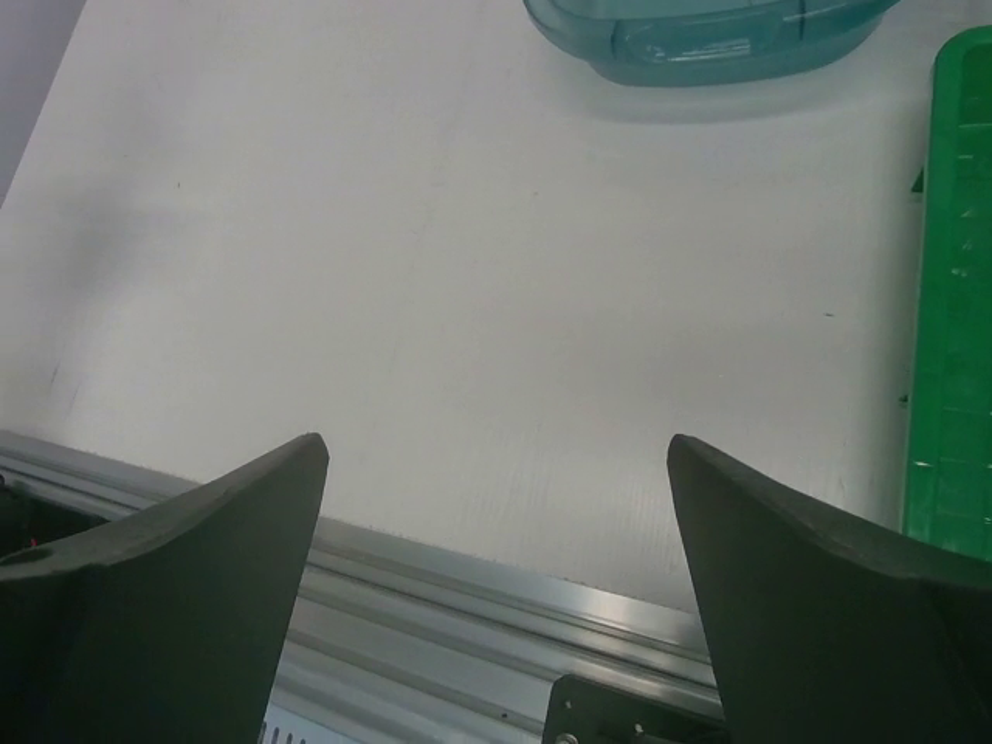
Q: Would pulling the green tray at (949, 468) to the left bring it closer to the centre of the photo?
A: yes
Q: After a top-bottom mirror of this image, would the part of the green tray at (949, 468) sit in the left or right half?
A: right
